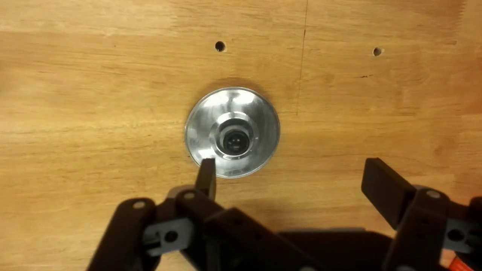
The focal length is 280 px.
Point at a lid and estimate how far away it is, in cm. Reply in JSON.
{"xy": [203, 120], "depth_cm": 25.9}
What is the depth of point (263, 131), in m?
0.271
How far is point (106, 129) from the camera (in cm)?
25.9
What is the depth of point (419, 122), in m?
0.313
